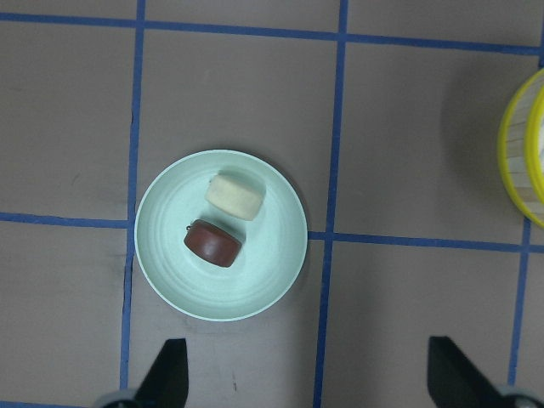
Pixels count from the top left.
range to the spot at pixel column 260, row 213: 47.8 centimeters.
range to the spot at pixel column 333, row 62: 47.1 centimeters.
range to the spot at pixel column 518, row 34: 46.9 centimeters.
